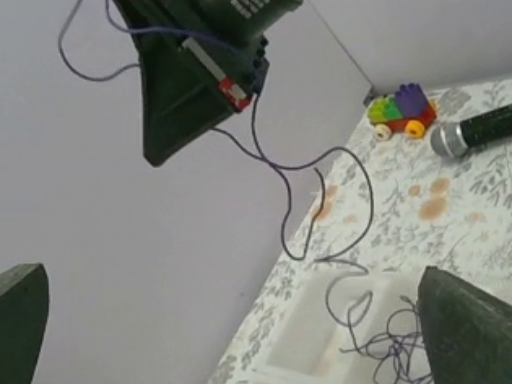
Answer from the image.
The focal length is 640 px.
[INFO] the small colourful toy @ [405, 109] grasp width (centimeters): 10
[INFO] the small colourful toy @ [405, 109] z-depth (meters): 0.96
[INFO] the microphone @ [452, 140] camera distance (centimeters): 86
